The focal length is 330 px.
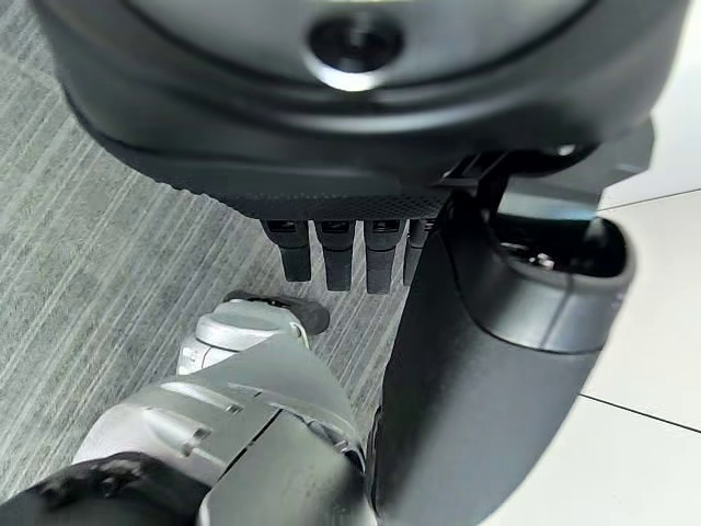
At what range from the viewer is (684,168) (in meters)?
0.535

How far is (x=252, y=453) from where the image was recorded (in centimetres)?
10.5

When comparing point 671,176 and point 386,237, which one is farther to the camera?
point 671,176

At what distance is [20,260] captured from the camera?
18.46 inches

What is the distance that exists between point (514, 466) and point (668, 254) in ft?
2.108

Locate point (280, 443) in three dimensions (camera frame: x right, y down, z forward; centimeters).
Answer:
(-2.9, 5.8, 11.4)

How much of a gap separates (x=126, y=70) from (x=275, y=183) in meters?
0.026

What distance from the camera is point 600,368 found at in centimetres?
52.4

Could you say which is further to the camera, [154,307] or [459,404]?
[154,307]

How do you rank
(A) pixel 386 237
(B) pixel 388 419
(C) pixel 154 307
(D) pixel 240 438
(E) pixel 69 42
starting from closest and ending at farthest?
(E) pixel 69 42 < (B) pixel 388 419 < (D) pixel 240 438 < (A) pixel 386 237 < (C) pixel 154 307

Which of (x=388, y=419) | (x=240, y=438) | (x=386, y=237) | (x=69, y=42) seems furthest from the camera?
(x=386, y=237)

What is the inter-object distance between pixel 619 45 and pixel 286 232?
0.391 ft

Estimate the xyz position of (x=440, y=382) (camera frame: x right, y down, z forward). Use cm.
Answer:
(1.4, 2.0, 6.2)

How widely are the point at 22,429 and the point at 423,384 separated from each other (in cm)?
69.4

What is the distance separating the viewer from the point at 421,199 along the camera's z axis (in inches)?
3.14

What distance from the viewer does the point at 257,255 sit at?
1.828 ft

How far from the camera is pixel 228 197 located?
79mm

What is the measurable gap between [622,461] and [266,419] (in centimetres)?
53.7

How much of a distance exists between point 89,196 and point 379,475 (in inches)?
23.46

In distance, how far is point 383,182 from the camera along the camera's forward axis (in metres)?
0.064

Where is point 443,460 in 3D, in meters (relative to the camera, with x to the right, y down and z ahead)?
(0.016, 0.039, 0.069)

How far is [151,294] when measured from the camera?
51.8 centimetres
